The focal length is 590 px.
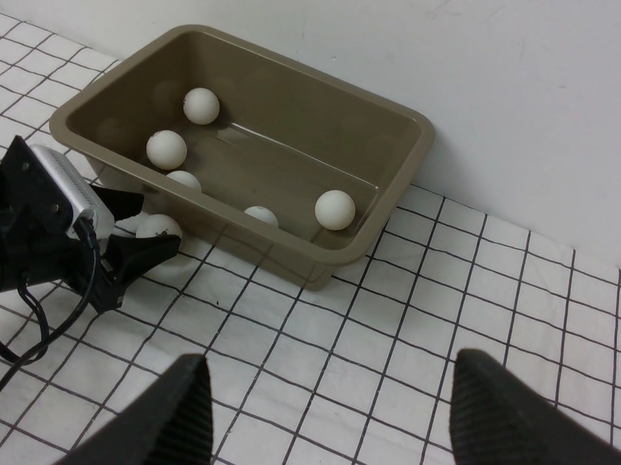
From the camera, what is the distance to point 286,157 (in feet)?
2.19

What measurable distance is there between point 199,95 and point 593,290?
46.8 centimetres

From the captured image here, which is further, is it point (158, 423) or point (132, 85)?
point (132, 85)

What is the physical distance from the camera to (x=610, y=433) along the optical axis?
0.50 meters

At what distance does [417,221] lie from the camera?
2.071 feet

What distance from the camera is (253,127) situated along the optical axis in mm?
689

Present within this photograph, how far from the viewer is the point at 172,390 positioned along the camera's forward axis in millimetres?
97

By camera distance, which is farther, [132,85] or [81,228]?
[132,85]

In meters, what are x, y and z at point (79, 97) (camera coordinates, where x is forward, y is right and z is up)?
(0.554, -0.216, 0.126)

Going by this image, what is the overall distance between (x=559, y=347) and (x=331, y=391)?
0.22 metres

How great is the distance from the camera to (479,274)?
594 mm

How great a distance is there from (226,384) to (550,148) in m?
0.38

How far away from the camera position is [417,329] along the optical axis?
543 millimetres

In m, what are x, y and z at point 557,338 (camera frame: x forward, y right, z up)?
(0.554, 0.233, -0.100)

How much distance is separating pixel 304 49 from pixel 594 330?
406 mm

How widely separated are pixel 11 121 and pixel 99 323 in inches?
11.73

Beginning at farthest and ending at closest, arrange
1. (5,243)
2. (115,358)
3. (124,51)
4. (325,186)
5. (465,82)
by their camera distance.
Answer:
(124,51)
(325,186)
(465,82)
(115,358)
(5,243)

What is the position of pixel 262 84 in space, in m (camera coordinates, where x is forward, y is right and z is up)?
(0.648, -0.052, 0.162)

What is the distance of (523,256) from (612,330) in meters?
0.11

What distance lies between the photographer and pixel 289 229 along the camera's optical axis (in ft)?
1.96

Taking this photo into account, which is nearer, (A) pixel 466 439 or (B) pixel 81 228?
(A) pixel 466 439

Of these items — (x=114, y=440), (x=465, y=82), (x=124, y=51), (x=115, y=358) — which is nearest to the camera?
(x=114, y=440)

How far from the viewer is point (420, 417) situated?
19.12 inches
